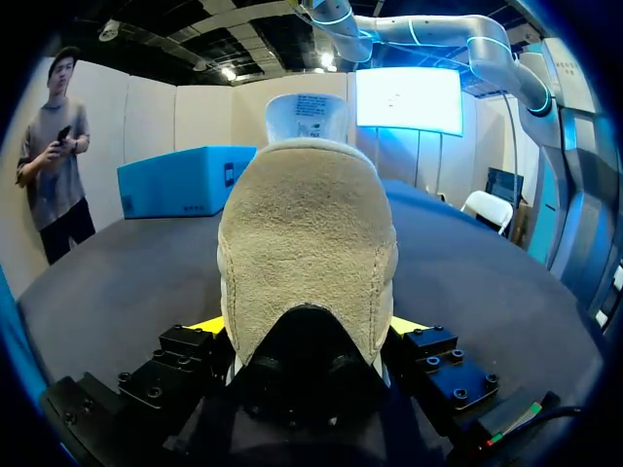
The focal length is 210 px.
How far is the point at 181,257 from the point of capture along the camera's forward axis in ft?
0.748

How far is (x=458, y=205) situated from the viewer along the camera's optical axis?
1985mm

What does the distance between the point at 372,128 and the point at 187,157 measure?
2059 mm

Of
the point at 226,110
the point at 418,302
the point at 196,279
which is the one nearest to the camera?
the point at 418,302

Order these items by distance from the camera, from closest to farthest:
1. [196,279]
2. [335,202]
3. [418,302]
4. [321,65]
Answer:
[335,202] → [418,302] → [196,279] → [321,65]

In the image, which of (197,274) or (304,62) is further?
(304,62)

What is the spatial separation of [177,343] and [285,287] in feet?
0.174

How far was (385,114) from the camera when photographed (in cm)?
161.6

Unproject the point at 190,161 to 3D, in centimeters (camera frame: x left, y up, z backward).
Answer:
(23.2, 14.8, -33.2)

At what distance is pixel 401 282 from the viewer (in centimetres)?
19.2

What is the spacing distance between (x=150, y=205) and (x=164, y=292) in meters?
0.331

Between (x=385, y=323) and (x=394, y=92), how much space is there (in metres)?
2.106

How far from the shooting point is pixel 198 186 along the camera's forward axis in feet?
1.163

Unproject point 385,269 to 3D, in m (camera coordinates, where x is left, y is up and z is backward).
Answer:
(-0.032, -0.013, -0.081)

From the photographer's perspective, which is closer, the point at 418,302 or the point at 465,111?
the point at 418,302

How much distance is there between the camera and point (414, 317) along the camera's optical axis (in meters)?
0.145

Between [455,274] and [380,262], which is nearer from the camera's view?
[380,262]

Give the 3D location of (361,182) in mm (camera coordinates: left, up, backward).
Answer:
(-21, 22, -78)

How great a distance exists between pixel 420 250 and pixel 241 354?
0.261m

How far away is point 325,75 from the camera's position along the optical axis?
1845 millimetres

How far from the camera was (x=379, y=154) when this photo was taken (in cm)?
199.9

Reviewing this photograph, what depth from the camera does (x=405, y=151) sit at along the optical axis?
191.7 cm

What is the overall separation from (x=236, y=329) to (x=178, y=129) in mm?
2727
